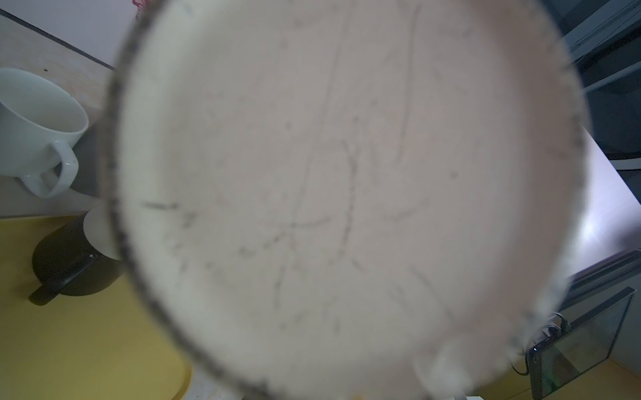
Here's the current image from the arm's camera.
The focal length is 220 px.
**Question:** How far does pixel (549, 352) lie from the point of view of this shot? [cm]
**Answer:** 45.3 centimetres

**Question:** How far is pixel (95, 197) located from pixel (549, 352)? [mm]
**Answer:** 865 millimetres

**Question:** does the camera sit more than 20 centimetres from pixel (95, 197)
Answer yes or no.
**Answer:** Yes

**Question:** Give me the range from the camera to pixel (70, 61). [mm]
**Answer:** 427 millimetres

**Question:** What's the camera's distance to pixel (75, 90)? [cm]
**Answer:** 40.6 centimetres

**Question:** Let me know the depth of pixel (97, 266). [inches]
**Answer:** 9.8 inches

